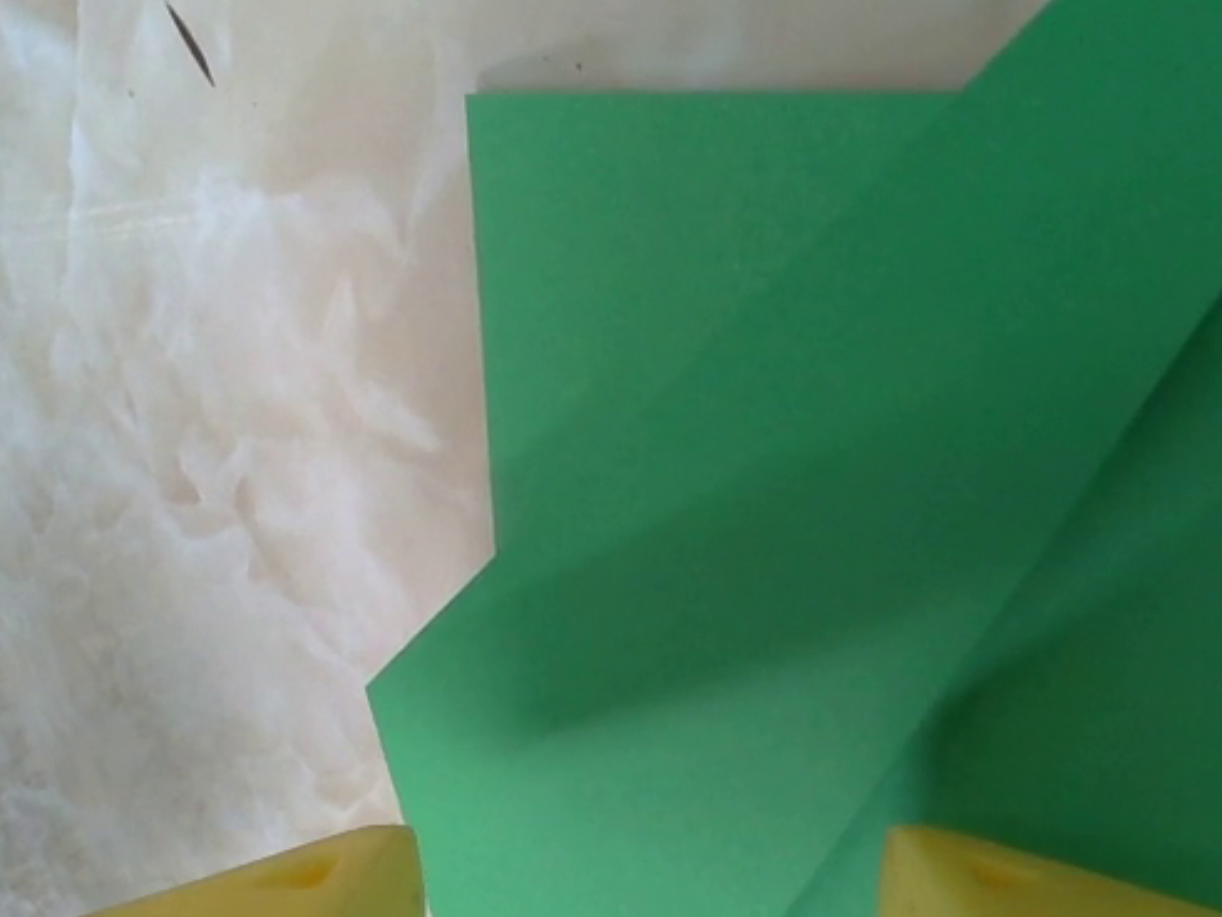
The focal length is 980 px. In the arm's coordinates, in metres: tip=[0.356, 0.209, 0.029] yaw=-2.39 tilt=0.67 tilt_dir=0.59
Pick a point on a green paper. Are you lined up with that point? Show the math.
Green paper: at (1200, 716)
Where the gripper would land, going straight down: (752, 783)
Error right in the picture ≈ 0.040 m
Error up in the picture ≈ 0.022 m
Picture right, in the arm's axes = (cos(yaw), sin(yaw)) = (cos(-2.39), sin(-2.39)) = (-0.731, -0.683)
Picture up, in the arm's axes = (-sin(yaw), cos(yaw)) = (0.683, -0.731)
Move = error right * picture right + error up * picture up = 0.040 * (-0.731, -0.683) + 0.022 * (0.683, -0.731) = (-0.014, -0.043) m
New position = tip + move = (0.356, 0.209) + (-0.014, -0.043) = (0.342, 0.166) m
Distance to move = sqrt((-0.014)^2 + (-0.043)^2) = 0.045 m
Lined up (within 0.02 m)? 0.045 >= 0.02, so no
